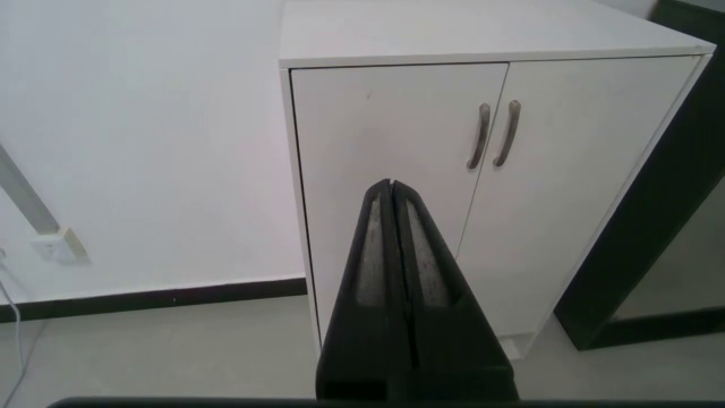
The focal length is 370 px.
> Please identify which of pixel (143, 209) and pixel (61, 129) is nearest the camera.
Pixel (61, 129) is closest.
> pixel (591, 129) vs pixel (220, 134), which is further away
Pixel (220, 134) sits farther back.
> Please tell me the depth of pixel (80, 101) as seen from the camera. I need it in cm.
Roughly 64.3 cm.
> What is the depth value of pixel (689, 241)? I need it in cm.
Maybe 68.6 cm.
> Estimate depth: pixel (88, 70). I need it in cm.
61.5 cm from the camera.
